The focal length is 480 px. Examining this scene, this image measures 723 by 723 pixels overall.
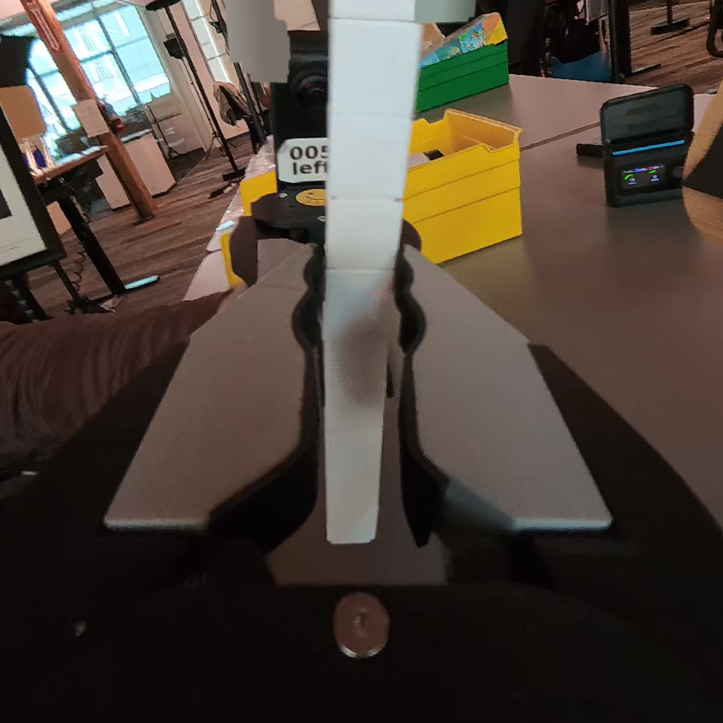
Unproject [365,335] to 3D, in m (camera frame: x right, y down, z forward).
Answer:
(0.001, -0.009, 0.137)

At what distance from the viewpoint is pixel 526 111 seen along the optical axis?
0.840 metres

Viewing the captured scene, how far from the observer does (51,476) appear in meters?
0.072

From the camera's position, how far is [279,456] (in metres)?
0.074

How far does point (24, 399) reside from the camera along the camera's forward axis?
15.79 inches

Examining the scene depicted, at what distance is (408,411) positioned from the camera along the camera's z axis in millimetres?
82

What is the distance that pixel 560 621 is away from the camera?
0.055m

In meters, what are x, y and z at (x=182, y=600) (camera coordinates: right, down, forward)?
(-0.019, 0.025, 0.056)

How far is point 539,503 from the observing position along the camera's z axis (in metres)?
0.070

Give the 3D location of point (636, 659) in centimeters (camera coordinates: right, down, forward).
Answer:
(2.7, 2.9, 5.3)

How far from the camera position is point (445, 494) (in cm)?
7.2

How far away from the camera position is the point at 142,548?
0.211 ft
